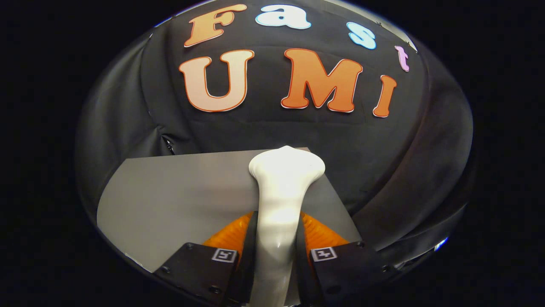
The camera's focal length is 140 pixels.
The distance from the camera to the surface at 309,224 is 113 mm.
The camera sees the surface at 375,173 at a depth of 935 mm.
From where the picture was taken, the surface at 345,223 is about 164 mm away.
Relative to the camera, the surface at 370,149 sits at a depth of 790 mm.
